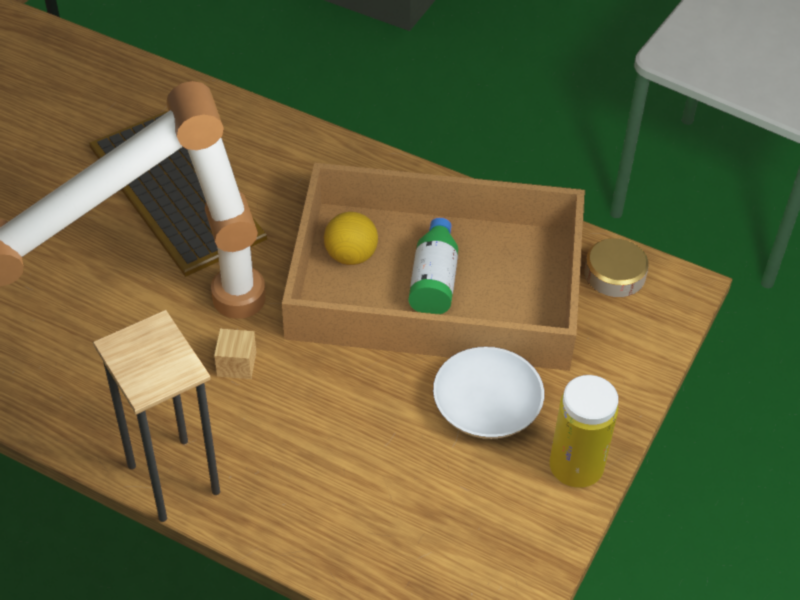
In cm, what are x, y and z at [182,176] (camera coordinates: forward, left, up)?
(204.9, 31.5, 17.9)

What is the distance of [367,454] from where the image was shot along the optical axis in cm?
176.7

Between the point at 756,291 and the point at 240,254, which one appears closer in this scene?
the point at 240,254

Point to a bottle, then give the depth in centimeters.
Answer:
[434, 269], 188.4 centimeters

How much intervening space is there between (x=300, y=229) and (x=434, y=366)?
0.261 metres

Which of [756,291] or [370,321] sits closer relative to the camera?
[370,321]

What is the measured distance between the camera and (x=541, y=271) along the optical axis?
1962 mm

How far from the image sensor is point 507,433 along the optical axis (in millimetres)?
1749

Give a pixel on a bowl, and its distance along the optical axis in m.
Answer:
[488, 392], 1.827 m

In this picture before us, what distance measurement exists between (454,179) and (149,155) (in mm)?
498

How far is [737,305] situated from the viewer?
311.5 centimetres

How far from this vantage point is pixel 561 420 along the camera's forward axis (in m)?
1.663

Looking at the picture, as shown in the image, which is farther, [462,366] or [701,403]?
[701,403]

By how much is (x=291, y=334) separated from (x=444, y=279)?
0.216 meters

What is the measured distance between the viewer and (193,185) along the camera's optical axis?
2.036m

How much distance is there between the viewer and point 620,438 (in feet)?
5.872

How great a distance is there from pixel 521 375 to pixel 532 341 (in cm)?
4.7

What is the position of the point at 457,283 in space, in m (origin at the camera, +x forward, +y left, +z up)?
(1.946, -0.079, 0.023)

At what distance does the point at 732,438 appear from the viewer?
288.8 centimetres
